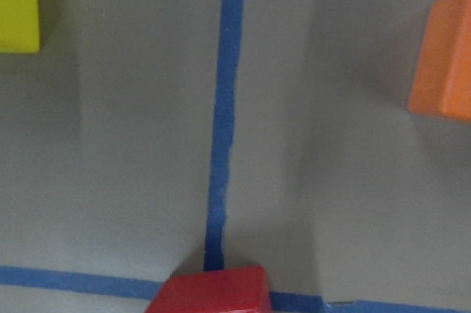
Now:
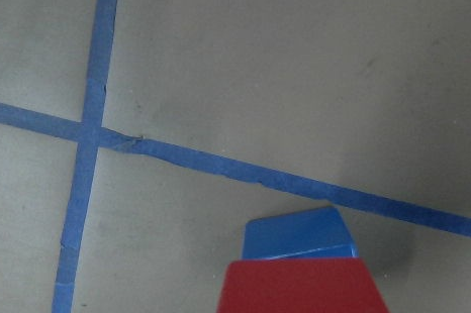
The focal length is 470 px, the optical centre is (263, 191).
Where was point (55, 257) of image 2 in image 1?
out of view
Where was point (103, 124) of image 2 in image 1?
out of view
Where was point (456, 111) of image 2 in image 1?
out of view
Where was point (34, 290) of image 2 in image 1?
out of view
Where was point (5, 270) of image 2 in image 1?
out of view
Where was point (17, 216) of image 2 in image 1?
out of view
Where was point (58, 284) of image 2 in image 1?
out of view
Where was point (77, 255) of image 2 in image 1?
out of view
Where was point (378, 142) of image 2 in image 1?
out of view
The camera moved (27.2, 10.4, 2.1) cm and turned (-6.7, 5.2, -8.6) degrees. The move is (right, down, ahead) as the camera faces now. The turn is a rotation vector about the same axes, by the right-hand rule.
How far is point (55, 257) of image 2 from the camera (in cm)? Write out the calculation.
Same point in image 1: out of view, so can't triangulate
Depth by eye ≈ 24.9 cm
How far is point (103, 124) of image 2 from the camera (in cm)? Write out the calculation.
Same point in image 1: out of view, so can't triangulate
Depth by eye ≈ 23.0 cm
